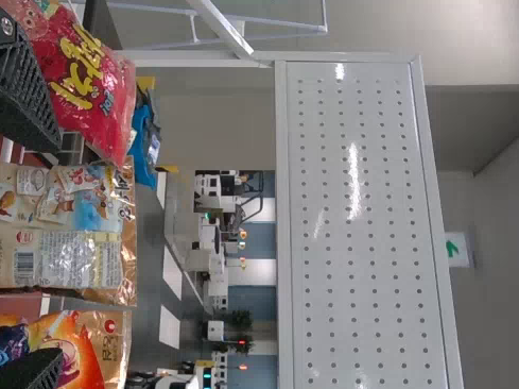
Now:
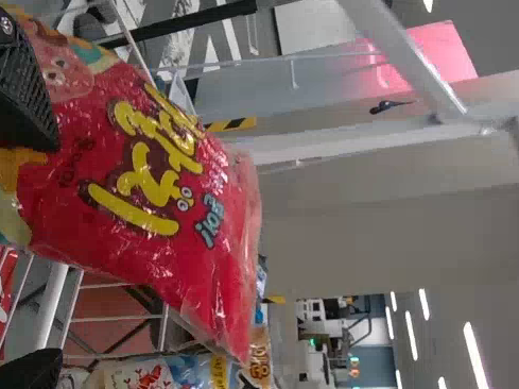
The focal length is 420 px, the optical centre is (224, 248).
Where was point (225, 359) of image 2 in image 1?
[112, 168]
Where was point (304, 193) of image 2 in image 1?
[200, 72]
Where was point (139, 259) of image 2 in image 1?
[74, 119]
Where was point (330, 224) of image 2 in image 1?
[221, 104]
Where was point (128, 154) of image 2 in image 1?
[68, 68]
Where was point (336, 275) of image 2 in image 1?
[225, 152]
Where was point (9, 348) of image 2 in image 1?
out of view
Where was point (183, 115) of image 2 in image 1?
[93, 43]
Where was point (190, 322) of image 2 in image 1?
[96, 148]
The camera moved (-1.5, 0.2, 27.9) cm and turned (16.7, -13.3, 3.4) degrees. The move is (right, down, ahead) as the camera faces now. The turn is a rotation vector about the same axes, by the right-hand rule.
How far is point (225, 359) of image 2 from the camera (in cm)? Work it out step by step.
In image 1: (112, 168)
Lens distortion: small
With the camera's turn undone = (112, 168) rotated by (-16.7, 13.3, -3.4) degrees = (213, 296)
Disparity in y = 296 − 359 = -63 px
Pixels from centre = 296 − 248 = 48 px
Depth = (focal length × move down − pixels from centre × move ahead) / disparity = (420 × 0.2 − 48 × 27.9) / (-63) = (84 − 1339.2) / (-63) = -1255.2 / (-63) = 19.9 cm
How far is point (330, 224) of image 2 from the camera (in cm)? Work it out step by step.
In image 1: (221, 104)
Lens distortion: small
With the camera's turn undone = (221, 104) rotated by (-16.7, 13.3, -3.4) degrees = (313, 228)
Disparity in x = 313 − 330 = -17 px
Pixels from centre = 313 − 224 = 89 px
Depth = (focal length × move right − pixels from centre × move ahead) / disparity = (420 × (-1.5) − 89 × 27.9) / (-17) = (-630 − 2483.1) / (-17) = -3113.1 / (-17) = 183.1 cm
